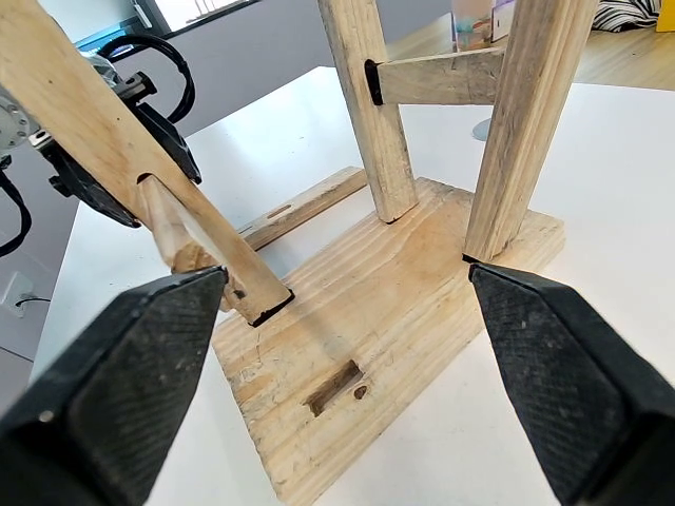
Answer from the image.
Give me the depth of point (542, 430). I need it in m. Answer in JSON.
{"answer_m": 0.067}

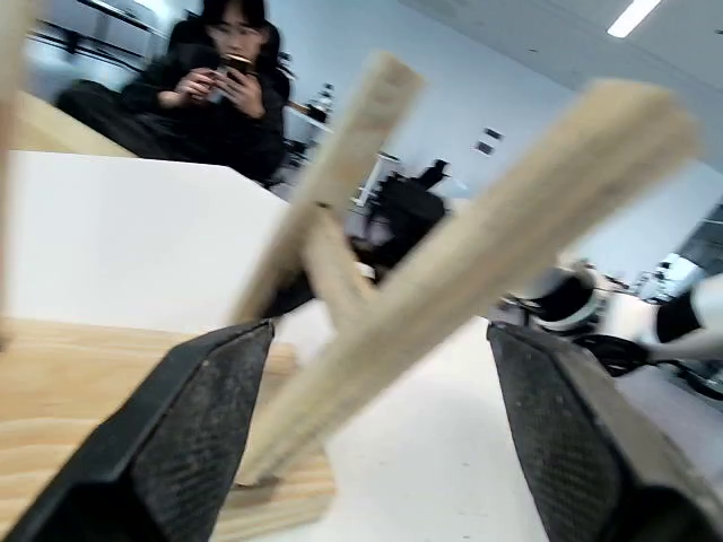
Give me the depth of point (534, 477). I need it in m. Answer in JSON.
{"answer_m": 0.074}

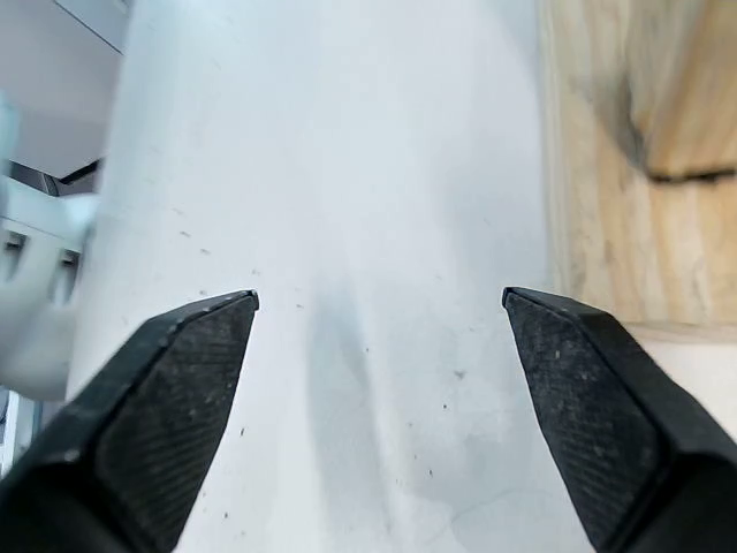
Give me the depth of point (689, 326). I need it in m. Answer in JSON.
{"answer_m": 0.089}

